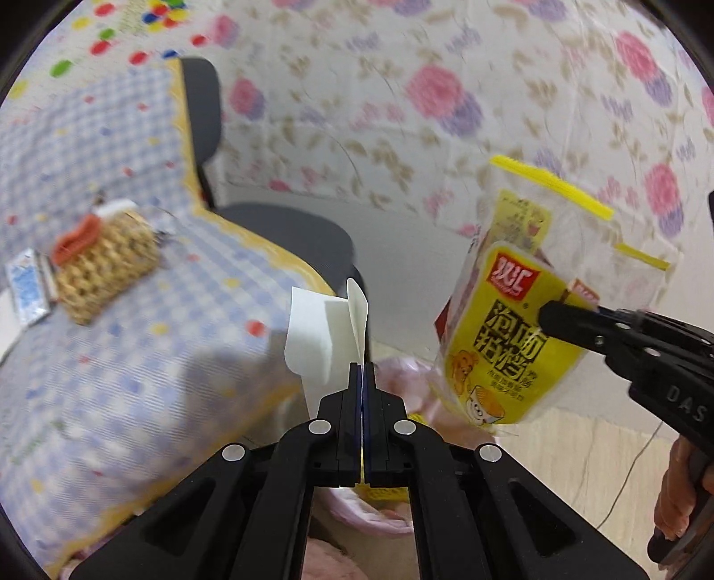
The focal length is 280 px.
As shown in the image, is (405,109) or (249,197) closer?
(405,109)

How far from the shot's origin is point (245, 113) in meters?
0.562

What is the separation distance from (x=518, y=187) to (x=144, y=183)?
53.5cm

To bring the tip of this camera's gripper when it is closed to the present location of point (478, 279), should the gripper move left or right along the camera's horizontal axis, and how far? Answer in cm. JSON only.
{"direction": "right", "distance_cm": 7.1}

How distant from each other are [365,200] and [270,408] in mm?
484

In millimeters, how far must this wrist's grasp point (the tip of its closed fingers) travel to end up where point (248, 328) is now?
138

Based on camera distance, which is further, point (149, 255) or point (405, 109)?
point (405, 109)

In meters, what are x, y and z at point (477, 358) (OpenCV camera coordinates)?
(0.075, 0.034, 0.161)

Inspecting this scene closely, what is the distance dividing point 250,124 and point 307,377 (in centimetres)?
73.6

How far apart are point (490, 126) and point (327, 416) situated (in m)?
0.521

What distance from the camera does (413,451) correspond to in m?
0.066

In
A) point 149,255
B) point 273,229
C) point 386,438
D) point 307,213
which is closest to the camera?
point 386,438

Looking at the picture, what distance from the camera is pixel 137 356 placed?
0.589 feet

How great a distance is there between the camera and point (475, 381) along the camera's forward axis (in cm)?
16.6

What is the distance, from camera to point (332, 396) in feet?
0.318

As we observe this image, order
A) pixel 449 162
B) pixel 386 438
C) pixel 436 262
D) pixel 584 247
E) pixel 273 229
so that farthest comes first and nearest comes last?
1. pixel 436 262
2. pixel 449 162
3. pixel 273 229
4. pixel 584 247
5. pixel 386 438

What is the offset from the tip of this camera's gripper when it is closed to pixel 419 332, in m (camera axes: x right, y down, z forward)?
(0.164, 0.043, 0.612)

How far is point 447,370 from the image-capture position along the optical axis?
18.8cm

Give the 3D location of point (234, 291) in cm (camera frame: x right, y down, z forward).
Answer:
(-12.6, -1.2, 25.6)

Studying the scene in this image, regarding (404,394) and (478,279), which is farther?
(404,394)

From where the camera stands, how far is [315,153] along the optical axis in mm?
565

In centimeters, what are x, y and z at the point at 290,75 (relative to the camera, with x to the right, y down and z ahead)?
(-16.0, -52.6, 45.7)

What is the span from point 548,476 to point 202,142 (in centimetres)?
111.1

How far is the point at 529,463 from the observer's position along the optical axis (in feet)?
1.744

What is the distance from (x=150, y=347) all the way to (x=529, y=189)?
301mm

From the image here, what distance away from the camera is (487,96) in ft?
1.126

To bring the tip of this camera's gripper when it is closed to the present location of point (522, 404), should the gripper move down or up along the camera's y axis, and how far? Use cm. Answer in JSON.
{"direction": "down", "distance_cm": 2.8}
